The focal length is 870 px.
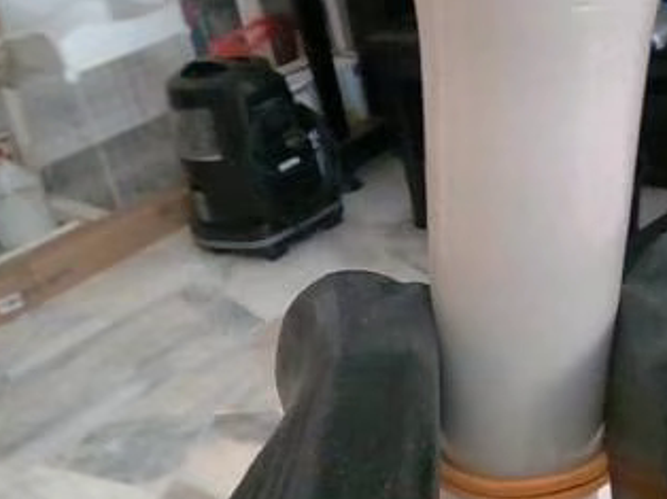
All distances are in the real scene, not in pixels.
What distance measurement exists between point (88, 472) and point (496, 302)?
4.767 feet

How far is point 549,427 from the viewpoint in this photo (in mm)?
87

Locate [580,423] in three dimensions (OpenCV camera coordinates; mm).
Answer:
(26, 19, 90)

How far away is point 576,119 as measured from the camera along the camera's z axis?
0.250 feet

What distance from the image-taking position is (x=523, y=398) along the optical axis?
0.276 ft

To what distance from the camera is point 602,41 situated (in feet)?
0.238

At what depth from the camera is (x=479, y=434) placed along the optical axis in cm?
8.7

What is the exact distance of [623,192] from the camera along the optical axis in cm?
8.5

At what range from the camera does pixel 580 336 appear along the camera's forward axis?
0.279 feet

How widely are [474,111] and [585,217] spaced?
1.5 centimetres

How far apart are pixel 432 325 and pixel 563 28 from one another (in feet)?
0.114

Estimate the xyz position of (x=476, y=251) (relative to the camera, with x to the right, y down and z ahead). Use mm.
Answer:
(14, 0, 84)

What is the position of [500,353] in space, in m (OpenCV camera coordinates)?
(0.016, 0.010, 0.084)

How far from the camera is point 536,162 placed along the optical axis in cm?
7.7

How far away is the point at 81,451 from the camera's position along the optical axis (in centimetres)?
149.4
